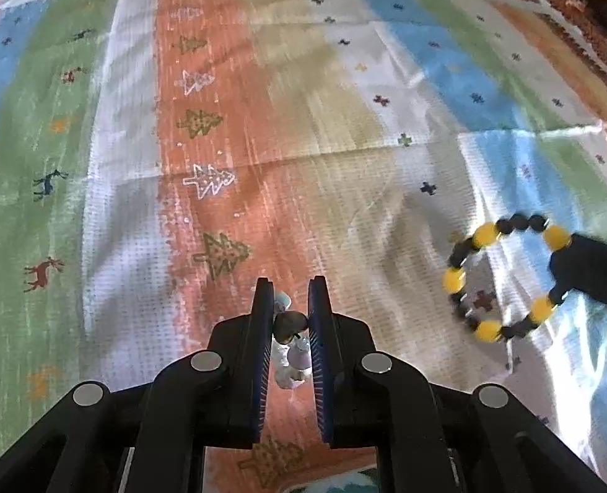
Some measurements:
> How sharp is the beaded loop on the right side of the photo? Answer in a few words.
Slightly blurry
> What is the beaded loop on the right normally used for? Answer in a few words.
Wearing as a bracelet
> Would you say point (602, 212) is behind the striped bedspread seen at (135, 137), depth-wise, from the camera's view? Reply YES or NO.
YES.
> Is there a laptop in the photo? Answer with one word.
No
> What is the depth value of point (249, 170) in centimeters? Roughly is fine.
31 cm.
> need distance the striped bedspread seen at (135, 137) to point (249, 170)
Report lengths in centimeters. Roughly is fine.
11 cm.
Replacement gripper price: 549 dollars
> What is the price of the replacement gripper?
The replacement gripper costs 549 dollars.
> Find the distance between point (101, 220) and point (56, 20). Report lengths in centimeters. Roughly is fine.
36 cm.
